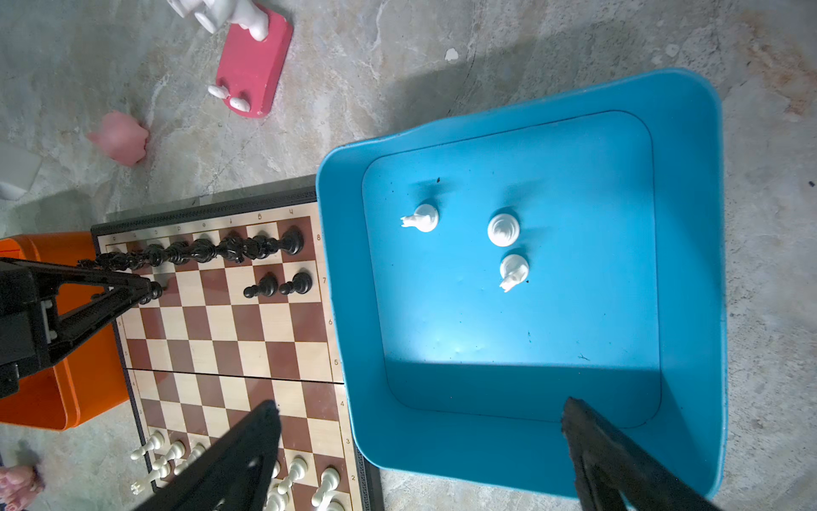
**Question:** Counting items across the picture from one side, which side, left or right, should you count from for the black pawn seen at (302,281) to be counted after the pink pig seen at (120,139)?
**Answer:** left

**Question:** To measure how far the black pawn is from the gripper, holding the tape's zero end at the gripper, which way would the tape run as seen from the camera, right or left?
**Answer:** left

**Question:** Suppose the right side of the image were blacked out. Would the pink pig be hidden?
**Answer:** no

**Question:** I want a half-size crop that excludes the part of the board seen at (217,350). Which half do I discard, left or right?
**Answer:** left

